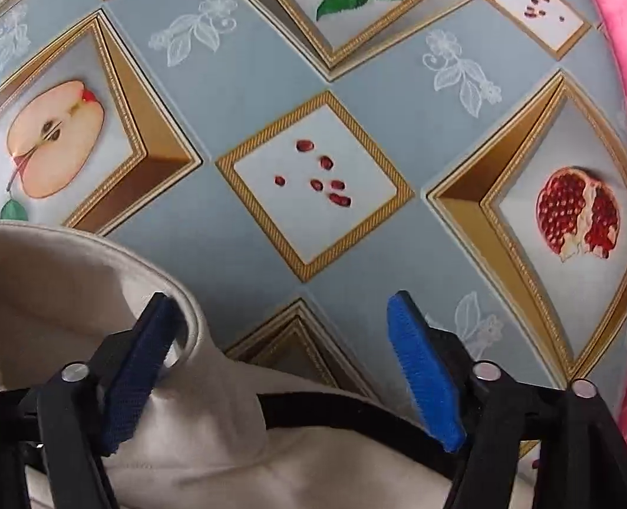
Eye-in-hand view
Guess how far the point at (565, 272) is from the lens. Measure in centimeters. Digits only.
13.9
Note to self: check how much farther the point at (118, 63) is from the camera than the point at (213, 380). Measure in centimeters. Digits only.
3.4
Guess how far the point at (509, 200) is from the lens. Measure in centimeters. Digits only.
14.7
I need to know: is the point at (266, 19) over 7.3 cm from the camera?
Yep.
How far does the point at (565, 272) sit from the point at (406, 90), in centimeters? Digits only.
11.4
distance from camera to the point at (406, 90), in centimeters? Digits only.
15.5
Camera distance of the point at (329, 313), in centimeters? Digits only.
14.2
